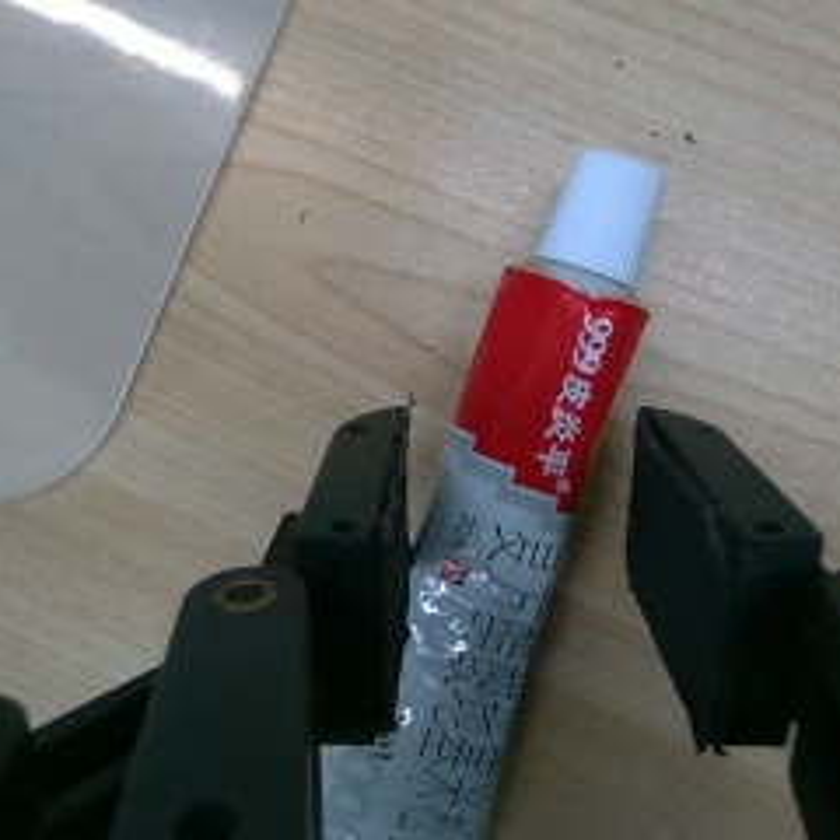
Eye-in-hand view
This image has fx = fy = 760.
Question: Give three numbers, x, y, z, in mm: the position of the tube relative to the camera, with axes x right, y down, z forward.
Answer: (-6, 49, 102)

